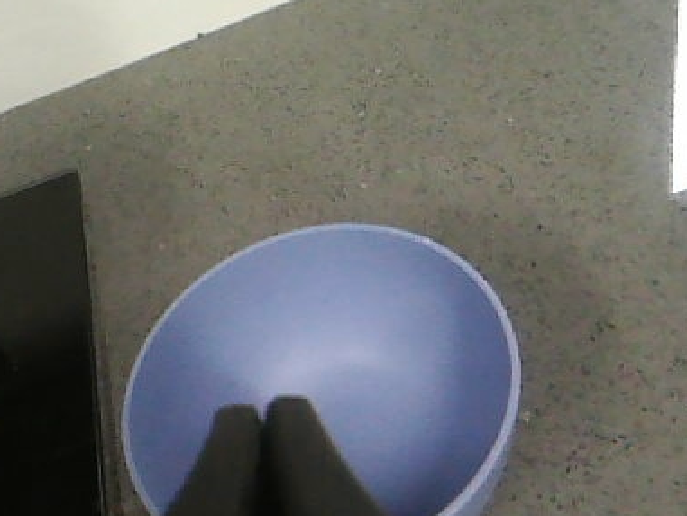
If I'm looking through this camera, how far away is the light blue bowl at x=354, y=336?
40.0 centimetres
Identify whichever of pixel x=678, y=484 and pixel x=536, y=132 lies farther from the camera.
Pixel x=536, y=132
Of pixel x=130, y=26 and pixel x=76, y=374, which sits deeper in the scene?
Pixel x=130, y=26
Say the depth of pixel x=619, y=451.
36.4 centimetres
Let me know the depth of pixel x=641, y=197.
44.5 centimetres
